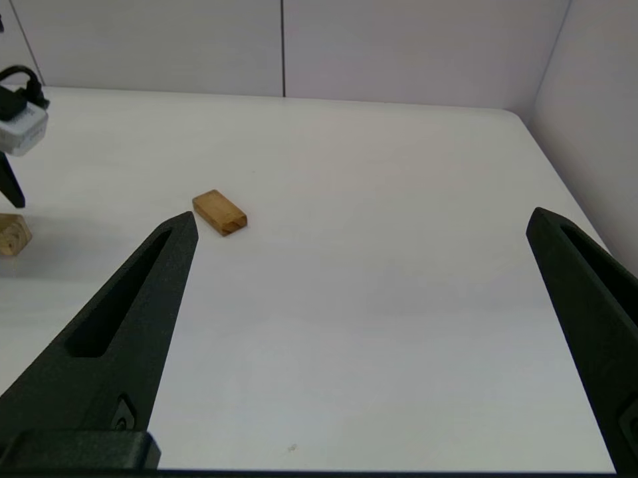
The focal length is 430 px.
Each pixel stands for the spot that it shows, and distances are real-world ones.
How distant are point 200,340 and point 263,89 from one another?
464mm

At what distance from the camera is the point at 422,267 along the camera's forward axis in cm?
37.0

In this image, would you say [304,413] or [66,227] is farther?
[66,227]

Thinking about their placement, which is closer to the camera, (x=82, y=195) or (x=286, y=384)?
(x=286, y=384)

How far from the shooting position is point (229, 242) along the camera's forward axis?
391mm

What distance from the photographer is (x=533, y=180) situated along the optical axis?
488mm

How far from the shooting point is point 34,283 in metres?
0.348

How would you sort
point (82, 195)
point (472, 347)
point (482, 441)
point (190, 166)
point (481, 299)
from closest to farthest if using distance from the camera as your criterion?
point (482, 441) < point (472, 347) < point (481, 299) < point (82, 195) < point (190, 166)

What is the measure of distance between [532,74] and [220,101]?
459 mm

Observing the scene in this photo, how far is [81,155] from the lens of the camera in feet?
1.698

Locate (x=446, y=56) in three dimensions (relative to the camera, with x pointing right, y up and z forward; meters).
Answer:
(0.181, 0.259, 0.608)

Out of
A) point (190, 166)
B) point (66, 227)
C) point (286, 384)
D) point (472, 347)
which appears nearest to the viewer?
point (286, 384)

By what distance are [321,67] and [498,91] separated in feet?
0.863

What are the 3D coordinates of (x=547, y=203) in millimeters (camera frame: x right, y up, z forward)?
(242, 38, 452)

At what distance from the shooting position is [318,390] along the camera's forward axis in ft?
0.905

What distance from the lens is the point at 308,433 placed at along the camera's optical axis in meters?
0.254

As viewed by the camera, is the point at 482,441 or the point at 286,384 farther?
the point at 286,384

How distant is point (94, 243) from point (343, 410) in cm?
27.2

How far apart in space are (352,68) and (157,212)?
14.41 inches

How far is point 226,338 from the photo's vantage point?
1.007 ft

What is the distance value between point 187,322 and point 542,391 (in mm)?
250

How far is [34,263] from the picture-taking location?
0.367 m

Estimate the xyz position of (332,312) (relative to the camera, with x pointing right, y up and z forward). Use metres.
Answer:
(0.010, -0.056, 0.329)
